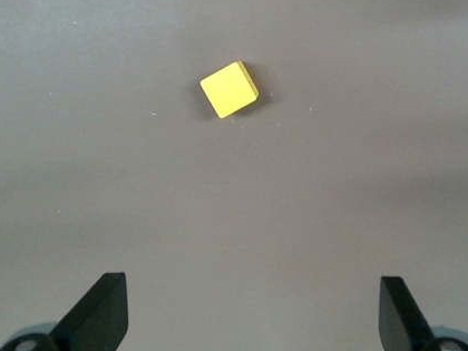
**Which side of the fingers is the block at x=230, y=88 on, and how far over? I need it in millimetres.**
left: 50 mm

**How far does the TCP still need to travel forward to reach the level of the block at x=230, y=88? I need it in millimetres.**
345 mm

